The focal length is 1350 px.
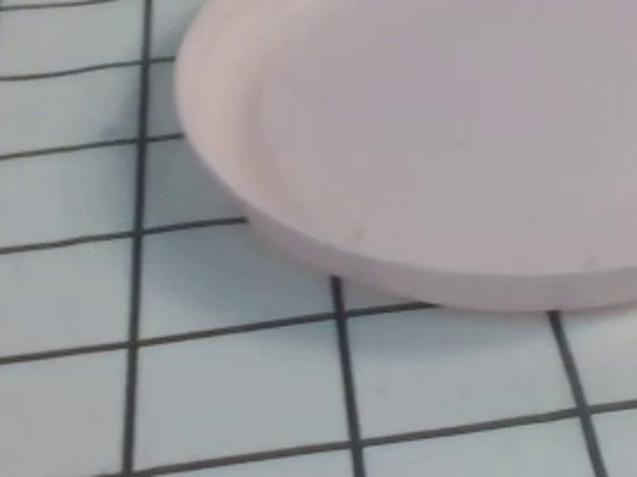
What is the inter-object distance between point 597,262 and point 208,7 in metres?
0.140

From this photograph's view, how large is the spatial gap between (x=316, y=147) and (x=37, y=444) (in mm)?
112

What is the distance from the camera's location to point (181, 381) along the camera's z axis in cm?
30.4

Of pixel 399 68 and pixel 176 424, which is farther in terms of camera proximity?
pixel 399 68

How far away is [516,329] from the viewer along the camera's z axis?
11.97 inches

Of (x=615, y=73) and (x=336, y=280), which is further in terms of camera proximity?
(x=615, y=73)

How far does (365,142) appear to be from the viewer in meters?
0.359

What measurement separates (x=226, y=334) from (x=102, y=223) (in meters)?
0.056

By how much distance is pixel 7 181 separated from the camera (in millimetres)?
368

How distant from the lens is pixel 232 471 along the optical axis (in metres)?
0.282

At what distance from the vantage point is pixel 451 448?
28.0cm

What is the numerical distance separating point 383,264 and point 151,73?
13.0 centimetres

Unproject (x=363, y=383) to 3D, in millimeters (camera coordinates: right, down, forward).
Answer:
(10, 32, 297)

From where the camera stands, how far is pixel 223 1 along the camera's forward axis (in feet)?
1.291

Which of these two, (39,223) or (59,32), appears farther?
(59,32)

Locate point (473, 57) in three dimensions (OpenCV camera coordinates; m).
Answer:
(0.044, -0.051, 0.385)

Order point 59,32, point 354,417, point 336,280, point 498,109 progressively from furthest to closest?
point 59,32, point 498,109, point 336,280, point 354,417

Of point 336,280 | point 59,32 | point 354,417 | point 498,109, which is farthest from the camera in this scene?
point 59,32

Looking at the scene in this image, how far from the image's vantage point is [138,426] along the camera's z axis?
0.295m

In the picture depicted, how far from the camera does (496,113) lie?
0.363m

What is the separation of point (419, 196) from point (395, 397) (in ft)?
0.217

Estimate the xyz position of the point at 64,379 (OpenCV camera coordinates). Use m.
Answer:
(-0.057, 0.032, 0.309)

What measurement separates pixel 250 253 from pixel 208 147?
30 millimetres
